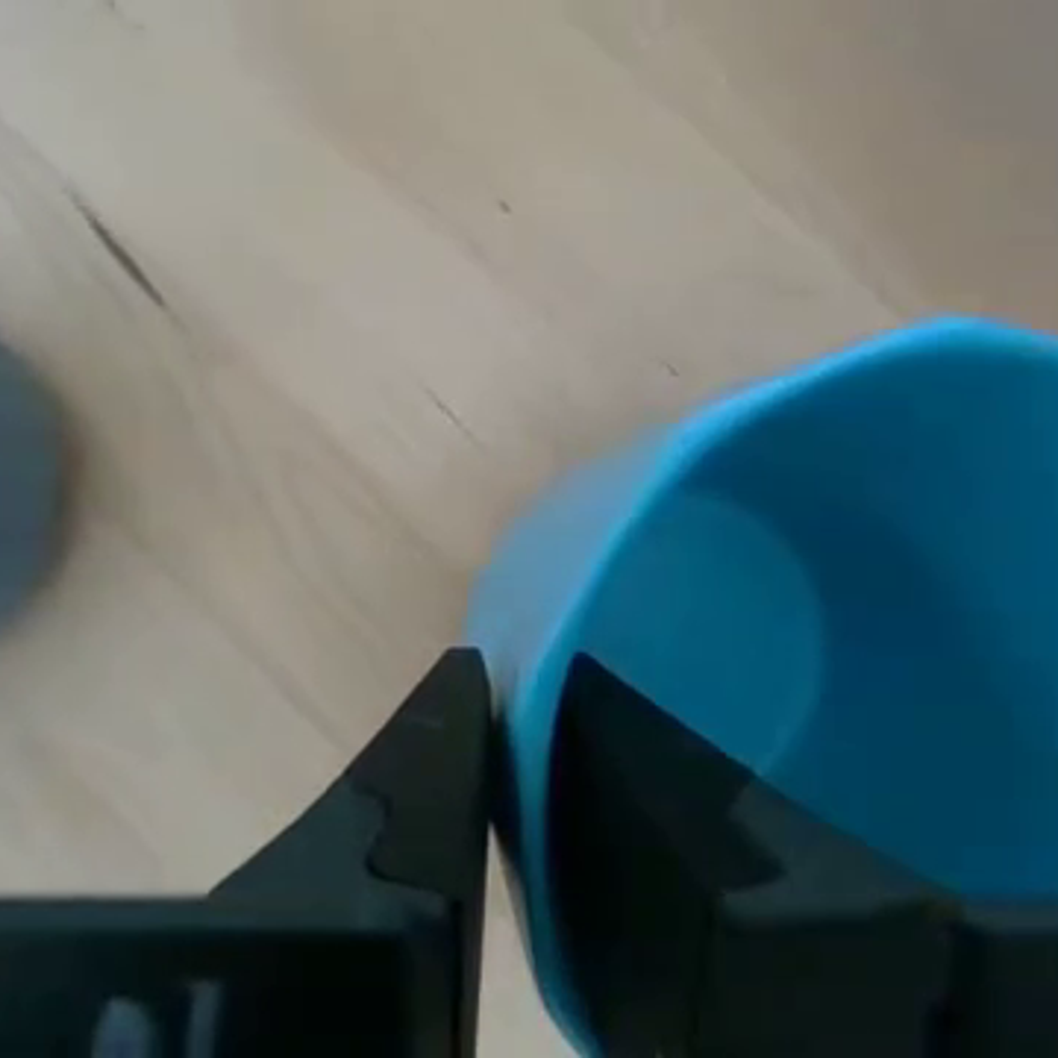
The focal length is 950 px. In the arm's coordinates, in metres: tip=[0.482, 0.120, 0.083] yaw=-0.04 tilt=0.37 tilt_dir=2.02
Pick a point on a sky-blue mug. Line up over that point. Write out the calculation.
Sky-blue mug: at (944, 648)
Going straight down, the gripper lands at: (538, 691)
Error right in the image: about 0.057 m
Error up in the image: about -0.001 m
Image right, in the arm's axes = (cos(yaw), sin(yaw)) = (cos(-0.04), sin(-0.04)) = (0.999, -0.040)
Image up, in the arm's axes = (-sin(yaw), cos(yaw)) = (0.040, 0.999)
Move = error right * image right + error up * image up = 0.057 * (0.999, -0.040) + (-0.001) * (0.040, 0.999) = (0.057, -0.003) m
New position = tip + move = (0.482, 0.120) + (0.057, -0.003) = (0.539, 0.117) m
Length of the move = sqrt(0.057^2 + (-0.003)^2) = 0.057 m
Lined up to begin with (within 0.02 m)? 0.057 >= 0.02, so no
